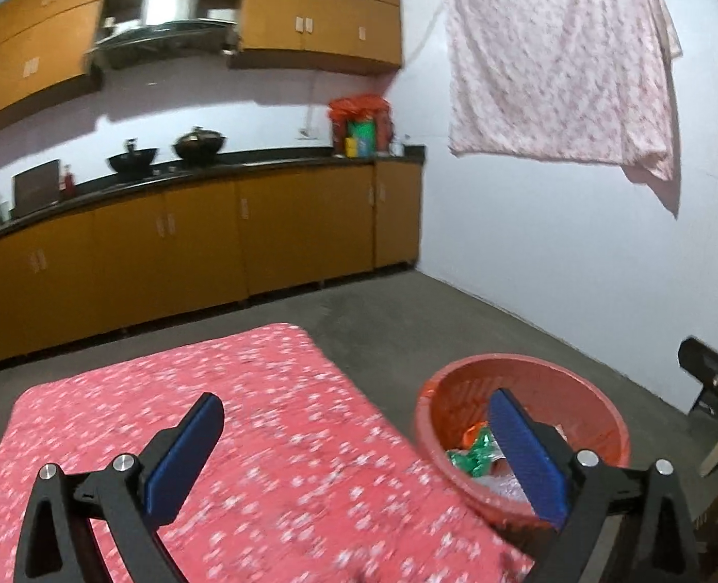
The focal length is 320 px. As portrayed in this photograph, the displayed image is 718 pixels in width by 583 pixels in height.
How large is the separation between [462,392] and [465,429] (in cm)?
7.8

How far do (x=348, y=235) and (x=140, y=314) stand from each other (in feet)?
4.059

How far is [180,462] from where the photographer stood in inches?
2.76

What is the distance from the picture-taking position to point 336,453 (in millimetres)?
278

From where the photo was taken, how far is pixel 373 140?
1.968 metres

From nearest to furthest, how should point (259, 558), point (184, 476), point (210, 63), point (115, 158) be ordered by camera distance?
point (184, 476) → point (259, 558) → point (115, 158) → point (210, 63)

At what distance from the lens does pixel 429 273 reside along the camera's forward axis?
2080 millimetres

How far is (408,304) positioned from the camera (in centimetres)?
170.1

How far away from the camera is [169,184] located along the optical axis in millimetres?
1236

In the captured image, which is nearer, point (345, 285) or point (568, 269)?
point (568, 269)

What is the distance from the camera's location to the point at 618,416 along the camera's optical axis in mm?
278

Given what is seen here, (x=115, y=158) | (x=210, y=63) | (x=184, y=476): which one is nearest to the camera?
(x=184, y=476)

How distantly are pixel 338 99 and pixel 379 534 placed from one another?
2.413 meters

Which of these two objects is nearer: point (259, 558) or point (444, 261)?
point (259, 558)

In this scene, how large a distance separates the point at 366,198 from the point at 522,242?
35.41 inches

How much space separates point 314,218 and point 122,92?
1539mm

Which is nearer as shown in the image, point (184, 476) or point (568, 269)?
point (184, 476)

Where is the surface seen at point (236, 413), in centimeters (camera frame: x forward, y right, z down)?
(32.3, -13.9, 13.7)

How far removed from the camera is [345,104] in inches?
75.34

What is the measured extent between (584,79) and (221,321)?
6.790 feet

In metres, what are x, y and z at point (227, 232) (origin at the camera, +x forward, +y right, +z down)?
(1.467, -0.648, -0.294)

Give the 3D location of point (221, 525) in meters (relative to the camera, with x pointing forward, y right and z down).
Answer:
(0.192, -0.115, 0.193)

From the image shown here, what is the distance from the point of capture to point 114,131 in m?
1.325
